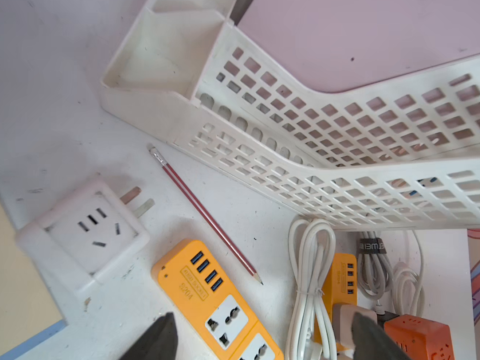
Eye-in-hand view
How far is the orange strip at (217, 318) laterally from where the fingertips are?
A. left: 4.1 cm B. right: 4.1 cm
A. left: 4.1 cm
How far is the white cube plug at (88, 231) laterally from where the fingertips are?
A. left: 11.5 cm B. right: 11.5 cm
A. left: 11.5 cm
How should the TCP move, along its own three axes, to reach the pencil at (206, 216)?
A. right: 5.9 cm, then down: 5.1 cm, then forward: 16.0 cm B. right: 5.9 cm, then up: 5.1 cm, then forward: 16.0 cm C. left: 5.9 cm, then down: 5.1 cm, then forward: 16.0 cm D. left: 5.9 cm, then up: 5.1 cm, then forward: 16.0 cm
C. left: 5.9 cm, then down: 5.1 cm, then forward: 16.0 cm
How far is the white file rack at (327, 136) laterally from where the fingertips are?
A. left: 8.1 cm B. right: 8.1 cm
B. right: 8.1 cm
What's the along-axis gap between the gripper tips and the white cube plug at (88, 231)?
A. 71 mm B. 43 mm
A. 71 mm
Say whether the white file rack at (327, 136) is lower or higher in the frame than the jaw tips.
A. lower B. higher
B. higher
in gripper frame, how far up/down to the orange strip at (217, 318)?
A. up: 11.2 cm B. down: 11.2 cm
B. down: 11.2 cm
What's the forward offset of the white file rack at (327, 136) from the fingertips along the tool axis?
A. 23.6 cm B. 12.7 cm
A. 23.6 cm
